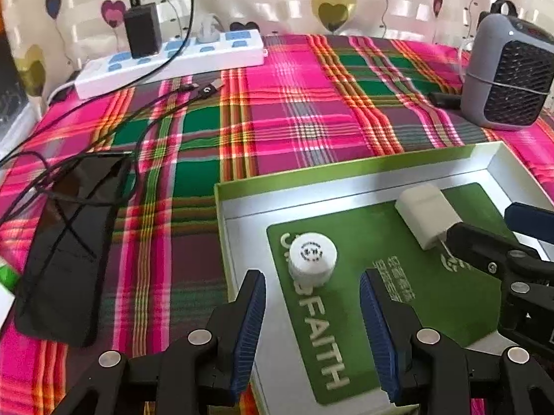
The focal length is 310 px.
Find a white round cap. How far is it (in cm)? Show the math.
Location: (311, 254)
Edges: (312, 232), (312, 286)
Size in pixels = 286 - 232 = 54 px
True size: about 3.1 cm
Depth = focal length * true size / size in pixels = 310 * 3.1 / 54 = 17.8 cm
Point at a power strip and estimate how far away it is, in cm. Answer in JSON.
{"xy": [236, 49], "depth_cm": 33.3}
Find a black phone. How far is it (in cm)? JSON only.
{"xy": [59, 288], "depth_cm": 14.6}
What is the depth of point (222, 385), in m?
0.063
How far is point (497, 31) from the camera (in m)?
0.222
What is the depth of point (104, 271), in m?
0.166
